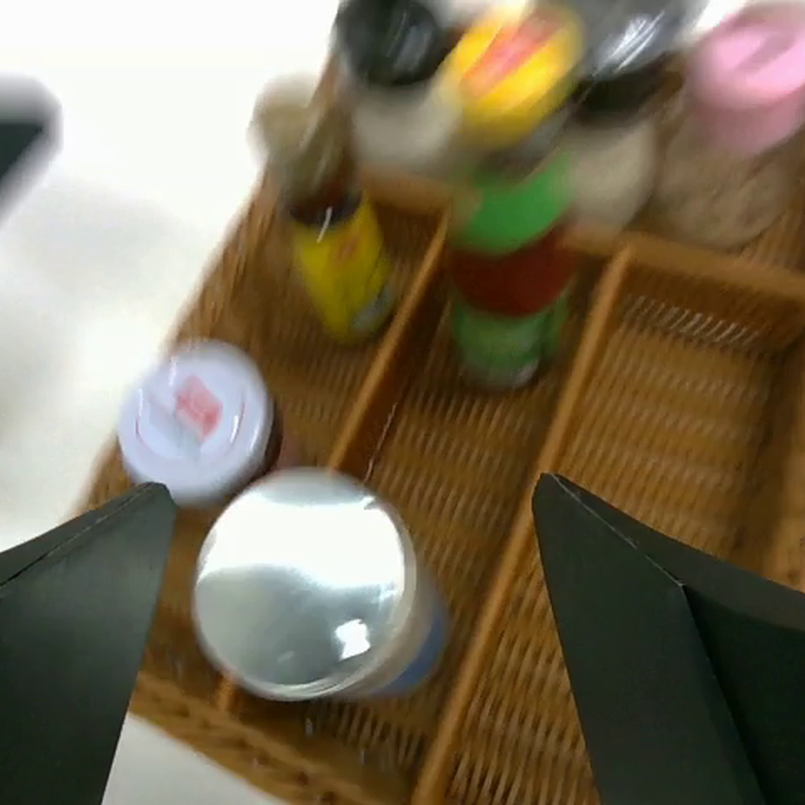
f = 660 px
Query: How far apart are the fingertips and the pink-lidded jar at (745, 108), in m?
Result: Around 0.236 m, I'd say.
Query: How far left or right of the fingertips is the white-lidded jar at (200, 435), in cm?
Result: That's 6.3 cm to the left.
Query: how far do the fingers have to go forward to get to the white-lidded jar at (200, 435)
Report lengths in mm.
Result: Roughly 79 mm.
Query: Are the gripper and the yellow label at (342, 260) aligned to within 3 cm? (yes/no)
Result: No
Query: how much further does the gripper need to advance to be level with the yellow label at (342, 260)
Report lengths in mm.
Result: 161 mm ahead.
